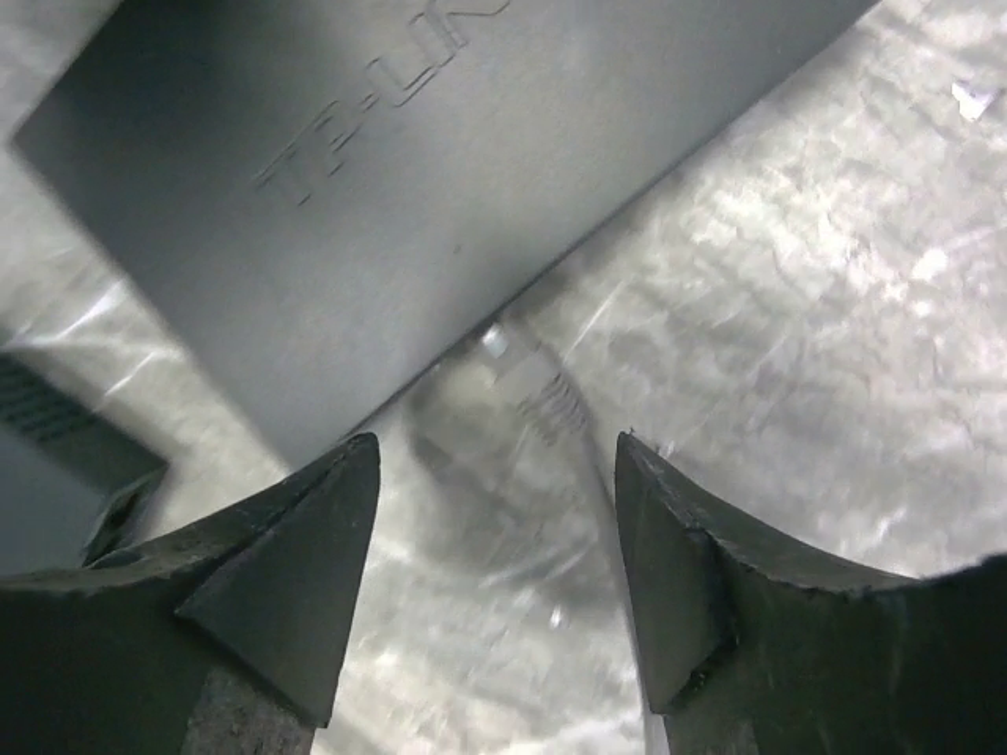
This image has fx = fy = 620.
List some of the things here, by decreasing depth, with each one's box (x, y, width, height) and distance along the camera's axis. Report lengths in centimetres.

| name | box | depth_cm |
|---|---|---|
| dark gray box | [0, 354, 167, 222] | 15.6 |
| dark gray box | [16, 0, 857, 466] | 13.0 |

